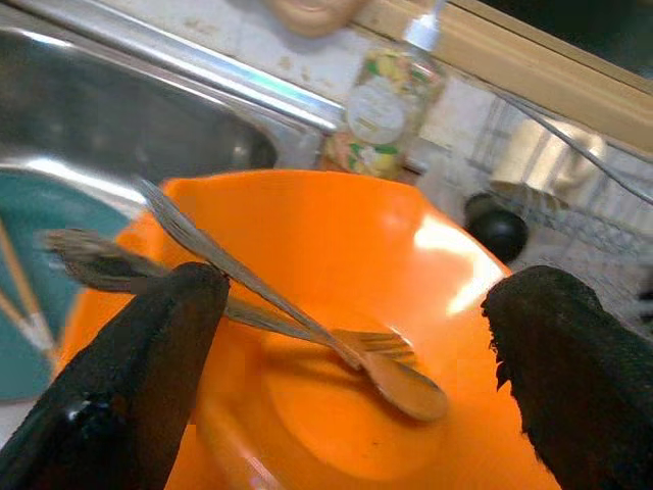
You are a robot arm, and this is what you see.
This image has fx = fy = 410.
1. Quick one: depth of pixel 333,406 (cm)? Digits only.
18.2
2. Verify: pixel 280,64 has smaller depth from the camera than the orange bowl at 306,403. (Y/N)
N.
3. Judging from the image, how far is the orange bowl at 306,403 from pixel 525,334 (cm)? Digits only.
11.9
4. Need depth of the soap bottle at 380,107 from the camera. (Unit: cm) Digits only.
38.6
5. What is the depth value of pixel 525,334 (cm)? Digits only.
8.4
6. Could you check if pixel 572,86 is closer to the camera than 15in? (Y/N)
N.
